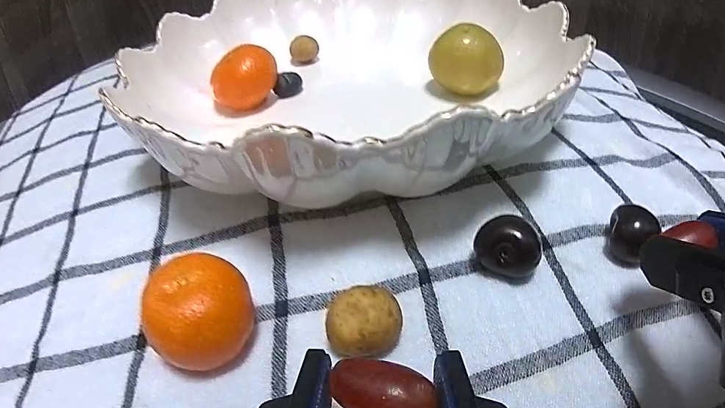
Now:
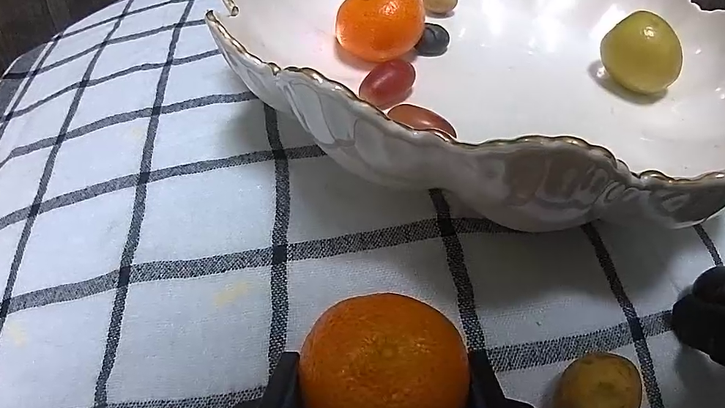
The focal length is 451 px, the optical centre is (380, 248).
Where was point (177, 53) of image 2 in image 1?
[105, 121]
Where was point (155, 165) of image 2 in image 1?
[83, 204]
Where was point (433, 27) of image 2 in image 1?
[287, 75]
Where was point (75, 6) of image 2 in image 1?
[32, 85]
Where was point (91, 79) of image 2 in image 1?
[41, 146]
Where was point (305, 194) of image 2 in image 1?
[181, 211]
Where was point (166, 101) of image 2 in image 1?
[94, 158]
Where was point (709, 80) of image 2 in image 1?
[534, 69]
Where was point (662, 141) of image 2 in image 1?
hidden
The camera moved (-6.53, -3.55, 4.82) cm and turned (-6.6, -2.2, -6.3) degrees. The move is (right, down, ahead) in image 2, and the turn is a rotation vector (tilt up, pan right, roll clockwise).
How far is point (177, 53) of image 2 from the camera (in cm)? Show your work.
Match in image 1: (105, 121)
Lens distortion: too large to triangulate
Depth by eye ~ 24.3 cm
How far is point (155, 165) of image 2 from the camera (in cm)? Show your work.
Match in image 1: (83, 204)
Lens distortion: too large to triangulate
Depth by eye ~ 18.3 cm
